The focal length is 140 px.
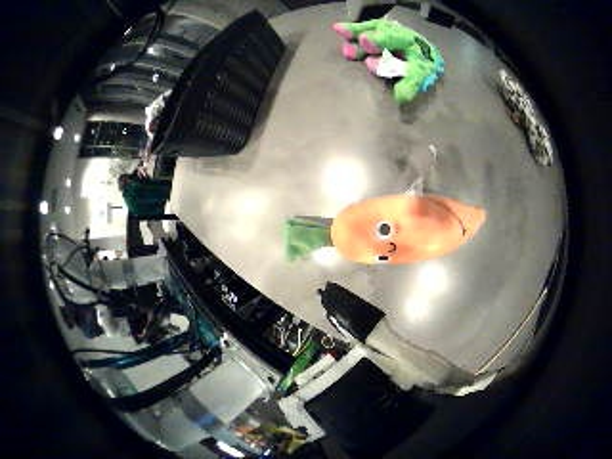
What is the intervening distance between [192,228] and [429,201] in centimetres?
50.4

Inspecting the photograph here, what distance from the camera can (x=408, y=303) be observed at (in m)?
0.138

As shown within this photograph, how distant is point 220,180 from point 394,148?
31.8cm

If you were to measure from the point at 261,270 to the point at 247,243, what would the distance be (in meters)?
0.053

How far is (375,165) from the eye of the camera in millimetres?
149

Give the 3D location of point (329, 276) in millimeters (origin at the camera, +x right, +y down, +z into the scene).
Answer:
(34, 66, 182)

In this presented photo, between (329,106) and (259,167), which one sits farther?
(259,167)

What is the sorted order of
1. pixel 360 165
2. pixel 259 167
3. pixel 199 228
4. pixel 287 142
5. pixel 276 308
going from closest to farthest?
1. pixel 360 165
2. pixel 287 142
3. pixel 259 167
4. pixel 199 228
5. pixel 276 308

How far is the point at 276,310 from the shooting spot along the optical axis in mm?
563

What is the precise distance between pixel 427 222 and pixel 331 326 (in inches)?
7.30

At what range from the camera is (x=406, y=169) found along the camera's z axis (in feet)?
0.440

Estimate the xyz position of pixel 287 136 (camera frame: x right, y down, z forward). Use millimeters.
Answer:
(-25, -138, 198)

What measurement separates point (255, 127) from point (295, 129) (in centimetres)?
9.4

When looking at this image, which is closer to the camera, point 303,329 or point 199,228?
point 199,228

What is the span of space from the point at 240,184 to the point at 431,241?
0.931 ft

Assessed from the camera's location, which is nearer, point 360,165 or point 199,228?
point 360,165

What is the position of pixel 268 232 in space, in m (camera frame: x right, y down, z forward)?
(-0.056, 0.009, 0.223)

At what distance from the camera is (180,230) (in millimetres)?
1138

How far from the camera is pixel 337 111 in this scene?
0.531 ft

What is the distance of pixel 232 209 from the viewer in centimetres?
26.1

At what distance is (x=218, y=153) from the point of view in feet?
0.780

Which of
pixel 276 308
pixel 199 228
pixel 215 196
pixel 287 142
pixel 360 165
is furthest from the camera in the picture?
pixel 276 308

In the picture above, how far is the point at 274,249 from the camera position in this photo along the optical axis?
22.0cm
